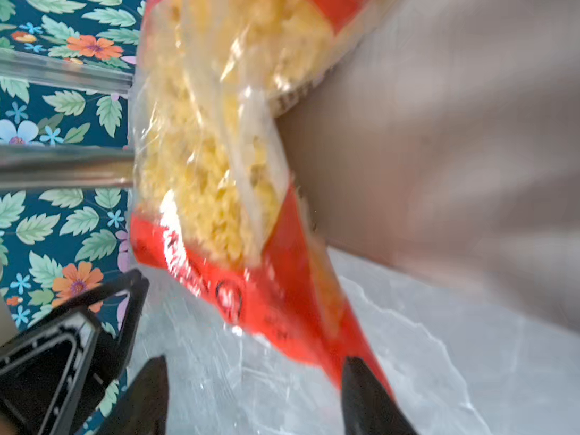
Depth-wise, of pixel x=434, y=431 and pixel x=535, y=108, the nearer is pixel x=535, y=108.
The estimated depth of pixel x=311, y=353 from the camera is 137 mm.
The depth of pixel x=59, y=353 is 209 mm.
Pixel x=462, y=200 is at a depth of 121 mm.
Seen from the camera, pixel x=479, y=124 lies at a depth of 116 mm.
Seen from the camera, pixel x=64, y=370 lies at a depth of 201 mm.
The vector from pixel x=479, y=124 to pixel x=64, y=370 has a length of 233 mm.
The estimated distance from pixel x=462, y=200 to pixel x=434, y=431 is 139 mm.
